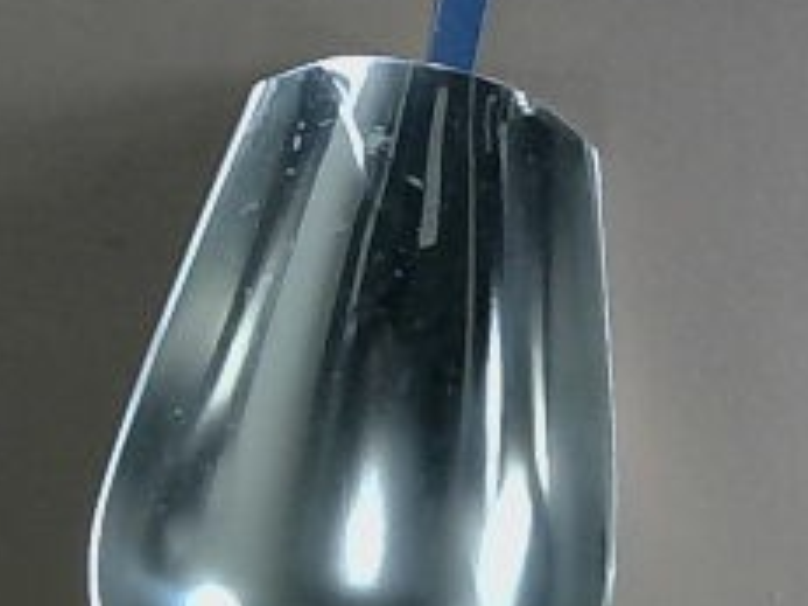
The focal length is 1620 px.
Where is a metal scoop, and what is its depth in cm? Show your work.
Pixel: (351, 544)
Edges: (92, 576), (610, 576)
Size in the image = 610 − 92 = 518 px
Actual size ≈ 9.9 cm
Distance = focal length × actual size ÷ size in the image = 1620 × 9.9 ÷ 518 = 31.0 cm
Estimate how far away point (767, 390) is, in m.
0.347
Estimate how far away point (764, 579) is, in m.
0.348
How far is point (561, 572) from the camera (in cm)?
31.6
